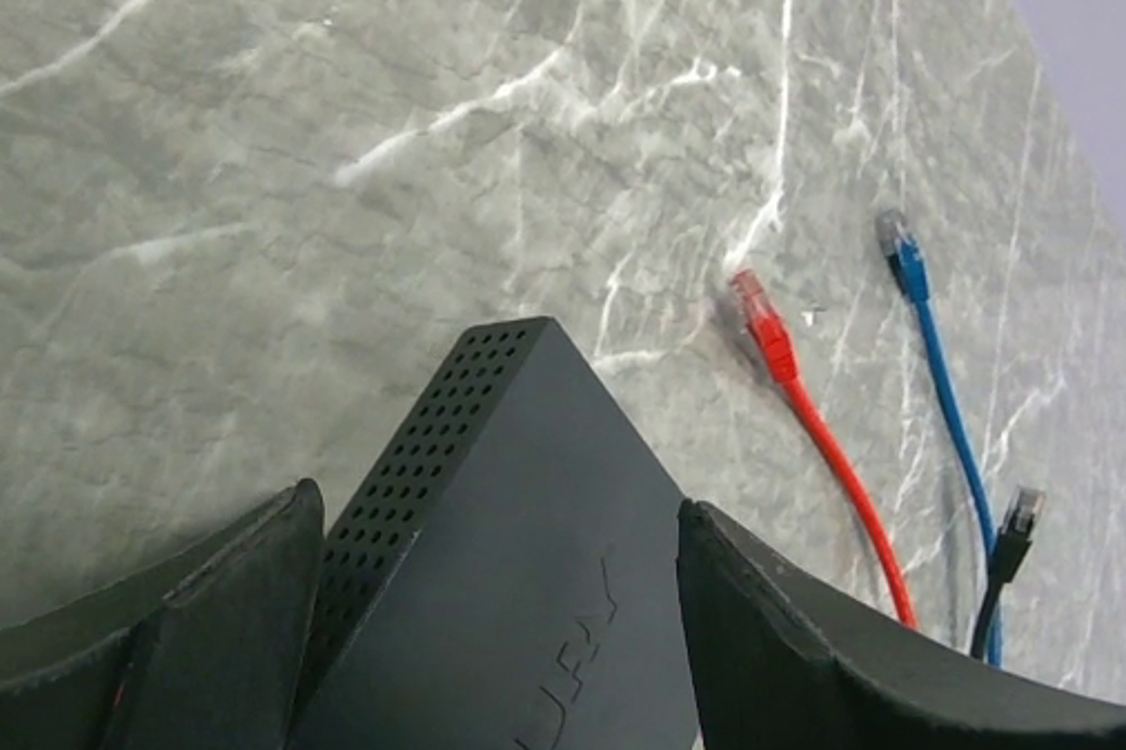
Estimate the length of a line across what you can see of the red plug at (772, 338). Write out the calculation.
Real size ~ 4.0 cm
Opposite edges: (741, 273), (793, 381)
Size in the image = sqrt((793 - 741)**2 + (381 - 273)**2) = 120 px
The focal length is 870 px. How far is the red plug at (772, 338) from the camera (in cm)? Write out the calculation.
Distance from the camera = focal length * real size / size in the image = 870 * 4.0 / 120 = 29.0 cm
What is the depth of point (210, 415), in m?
0.149
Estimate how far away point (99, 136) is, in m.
0.138
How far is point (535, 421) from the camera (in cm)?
17.2
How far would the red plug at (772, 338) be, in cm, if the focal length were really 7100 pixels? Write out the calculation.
Distance from the camera = focal length * real size / size in the image = 7100 * 4.0 / 120 = 236.7 cm
